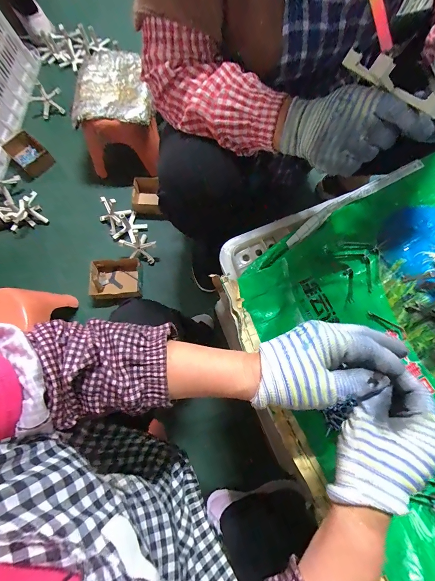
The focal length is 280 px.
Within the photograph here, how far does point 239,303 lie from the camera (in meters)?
0.347

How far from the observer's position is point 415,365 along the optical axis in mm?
366

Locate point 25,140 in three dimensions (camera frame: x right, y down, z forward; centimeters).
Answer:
(-68.1, -53.3, 97.7)

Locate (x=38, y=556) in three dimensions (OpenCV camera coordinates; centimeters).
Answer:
(-10.9, 16.2, 16.8)

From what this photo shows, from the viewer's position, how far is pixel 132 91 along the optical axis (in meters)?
0.809

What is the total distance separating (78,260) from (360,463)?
0.934 m

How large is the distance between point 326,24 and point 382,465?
1.715 ft

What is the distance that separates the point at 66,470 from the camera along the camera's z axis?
0.231 meters

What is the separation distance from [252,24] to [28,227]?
84.4cm

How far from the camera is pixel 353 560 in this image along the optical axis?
212 millimetres

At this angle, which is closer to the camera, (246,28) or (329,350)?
(329,350)

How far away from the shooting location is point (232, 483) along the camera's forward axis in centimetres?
67.7

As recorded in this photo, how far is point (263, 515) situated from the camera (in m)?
0.575

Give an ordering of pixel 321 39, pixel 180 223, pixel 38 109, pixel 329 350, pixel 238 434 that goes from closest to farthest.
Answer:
pixel 329 350, pixel 321 39, pixel 238 434, pixel 180 223, pixel 38 109

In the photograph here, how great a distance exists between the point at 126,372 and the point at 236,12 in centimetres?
44.1

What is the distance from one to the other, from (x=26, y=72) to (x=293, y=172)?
3.864 ft

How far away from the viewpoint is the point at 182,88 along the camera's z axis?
14.53 inches

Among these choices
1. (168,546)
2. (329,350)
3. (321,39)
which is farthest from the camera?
(321,39)

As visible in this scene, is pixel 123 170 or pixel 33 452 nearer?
pixel 33 452

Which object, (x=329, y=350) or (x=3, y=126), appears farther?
(x=3, y=126)

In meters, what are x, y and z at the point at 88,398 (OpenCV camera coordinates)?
(-0.125, 0.105, 0.266)

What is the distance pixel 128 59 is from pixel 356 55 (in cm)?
81.2

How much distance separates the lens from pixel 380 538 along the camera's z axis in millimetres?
212
